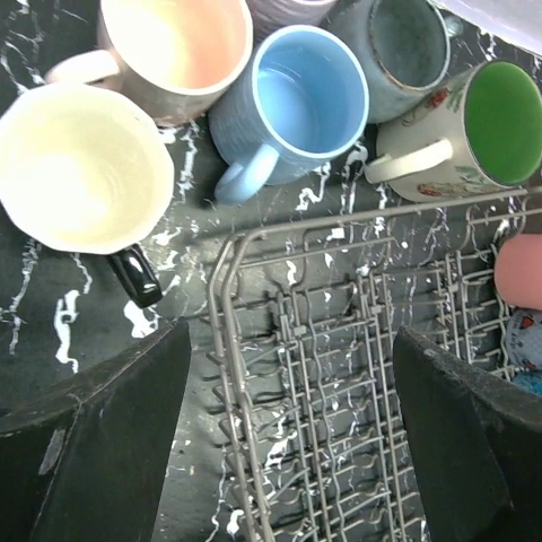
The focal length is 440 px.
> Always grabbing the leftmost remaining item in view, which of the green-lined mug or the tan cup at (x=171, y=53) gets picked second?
The green-lined mug
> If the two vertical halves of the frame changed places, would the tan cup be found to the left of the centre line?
No
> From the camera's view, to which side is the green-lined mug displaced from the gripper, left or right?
Right
